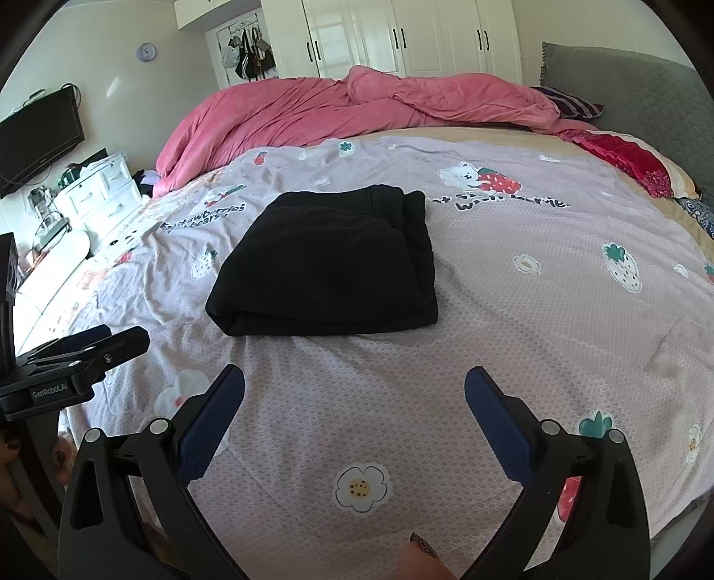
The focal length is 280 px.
What's the camera's distance to the point at (438,434)?
(1) 0.09 metres (2) 0.15 metres
2
Could you check which is nearer to the camera, the point at (489,104) or the point at (471,428)?
(1) the point at (471,428) (2) the point at (489,104)
1
Tell me if the point at (218,139) is farther away than the point at (364,461).
(1) Yes (2) No
1
Let me check the distance from the point at (366,469) to the point at (489,104).
(1) 0.69 metres (2) 1.19 metres
2
What distance is the point at (366,469) from the camera at?
(1) 0.14 metres (2) 1.42 metres (3) 0.65 metres (4) 0.30 metres
1
What's the z-distance of the point at (299,522) from the camera?
(1) 0.08 metres (2) 0.12 metres (3) 0.18 metres (4) 0.05 metres
2
Please give distance of the point at (364,461) from the point at (299,522).
(1) 0.10 metres (2) 0.31 metres (3) 0.06 metres (4) 0.18 metres
3
